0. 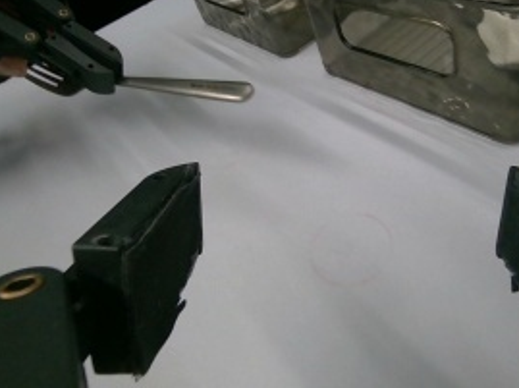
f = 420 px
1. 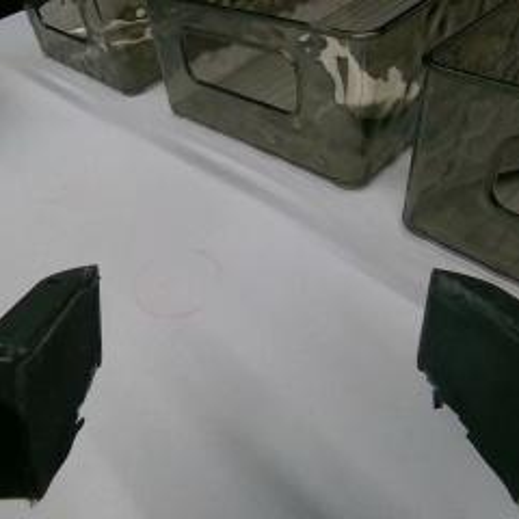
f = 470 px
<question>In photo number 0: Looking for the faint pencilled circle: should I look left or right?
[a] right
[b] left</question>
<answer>[a] right</answer>
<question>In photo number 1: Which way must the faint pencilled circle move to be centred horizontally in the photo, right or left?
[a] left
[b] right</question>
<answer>[b] right</answer>
